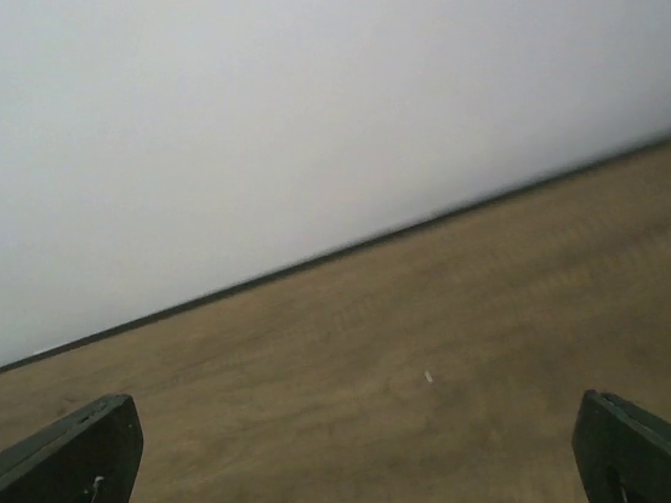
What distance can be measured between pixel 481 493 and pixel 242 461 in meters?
0.20

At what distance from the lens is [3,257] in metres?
0.55

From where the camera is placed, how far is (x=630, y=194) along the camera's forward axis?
0.42 meters

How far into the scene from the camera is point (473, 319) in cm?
40.0

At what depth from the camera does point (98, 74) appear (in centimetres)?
40.3

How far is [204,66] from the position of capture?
399 millimetres

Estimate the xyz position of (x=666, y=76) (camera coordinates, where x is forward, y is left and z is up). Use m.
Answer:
(0.410, -0.297, 0.157)

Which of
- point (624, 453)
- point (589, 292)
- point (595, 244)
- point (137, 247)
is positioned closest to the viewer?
point (624, 453)

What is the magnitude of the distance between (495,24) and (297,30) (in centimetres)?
16.1

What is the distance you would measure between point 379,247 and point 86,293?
1.219 feet

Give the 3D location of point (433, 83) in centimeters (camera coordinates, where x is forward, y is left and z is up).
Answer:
(41.2, -8.7, 14.8)

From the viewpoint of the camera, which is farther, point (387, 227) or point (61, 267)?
point (61, 267)

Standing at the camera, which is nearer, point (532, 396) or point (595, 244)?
point (532, 396)

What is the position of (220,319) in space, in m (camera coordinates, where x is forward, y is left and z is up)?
(0.536, 0.129, -0.076)

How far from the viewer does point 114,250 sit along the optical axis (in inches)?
21.46

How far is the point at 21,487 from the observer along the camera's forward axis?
64 millimetres

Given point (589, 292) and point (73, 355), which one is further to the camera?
point (73, 355)

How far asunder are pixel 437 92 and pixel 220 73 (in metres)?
0.19

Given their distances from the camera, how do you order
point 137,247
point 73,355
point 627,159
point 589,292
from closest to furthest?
1. point 589,292
2. point 627,159
3. point 137,247
4. point 73,355

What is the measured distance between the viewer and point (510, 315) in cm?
38.7

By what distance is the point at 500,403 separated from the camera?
1.123ft

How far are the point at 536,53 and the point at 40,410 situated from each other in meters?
0.64

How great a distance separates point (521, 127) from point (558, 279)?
5.97 inches
